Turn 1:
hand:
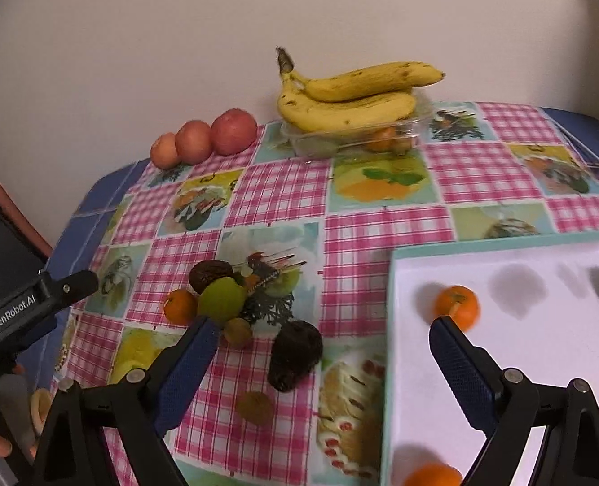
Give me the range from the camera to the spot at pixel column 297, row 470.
~15.4 cm
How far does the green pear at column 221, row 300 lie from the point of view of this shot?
~23.0 cm
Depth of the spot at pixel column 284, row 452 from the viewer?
~16.5 cm
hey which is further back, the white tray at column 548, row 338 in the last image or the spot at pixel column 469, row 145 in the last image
the spot at pixel column 469, row 145 in the last image
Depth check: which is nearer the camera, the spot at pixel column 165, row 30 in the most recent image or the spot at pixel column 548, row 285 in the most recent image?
the spot at pixel column 548, row 285 in the most recent image
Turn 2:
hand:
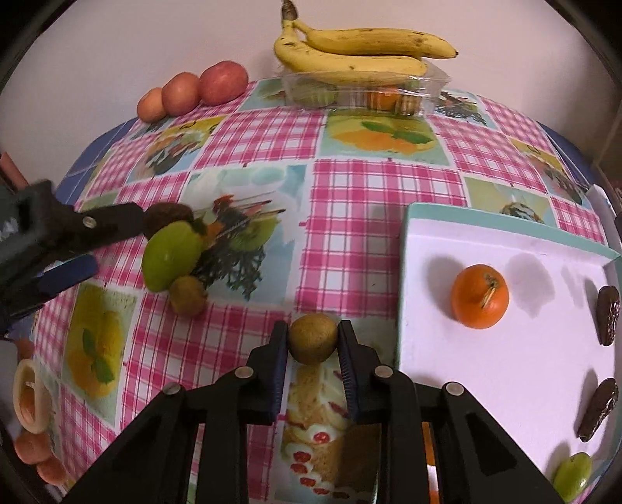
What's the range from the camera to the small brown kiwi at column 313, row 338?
~10.9 cm
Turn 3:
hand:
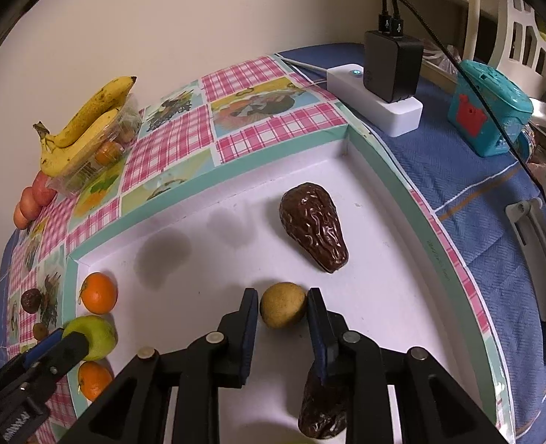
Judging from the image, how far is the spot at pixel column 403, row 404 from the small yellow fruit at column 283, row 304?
~7.4 cm
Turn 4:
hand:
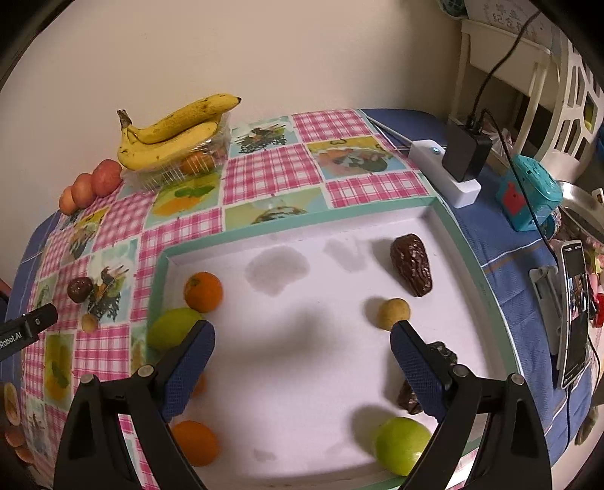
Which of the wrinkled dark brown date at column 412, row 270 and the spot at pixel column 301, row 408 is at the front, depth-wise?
the spot at pixel column 301, row 408
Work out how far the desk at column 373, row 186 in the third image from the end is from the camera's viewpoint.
~16.9 cm
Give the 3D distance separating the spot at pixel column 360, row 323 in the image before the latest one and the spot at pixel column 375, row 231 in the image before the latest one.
~6.1 cm
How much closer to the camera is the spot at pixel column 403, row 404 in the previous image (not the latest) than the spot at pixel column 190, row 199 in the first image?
33.6 cm
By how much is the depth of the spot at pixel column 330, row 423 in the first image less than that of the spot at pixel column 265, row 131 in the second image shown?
4.6 cm
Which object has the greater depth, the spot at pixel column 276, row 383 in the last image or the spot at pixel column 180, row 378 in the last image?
the spot at pixel column 276, row 383 in the last image
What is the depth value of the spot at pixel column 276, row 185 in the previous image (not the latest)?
~17.6 cm
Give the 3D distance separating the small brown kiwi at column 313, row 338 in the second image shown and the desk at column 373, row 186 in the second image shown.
~12.1 cm
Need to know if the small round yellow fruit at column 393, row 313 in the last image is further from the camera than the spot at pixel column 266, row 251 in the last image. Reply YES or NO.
NO
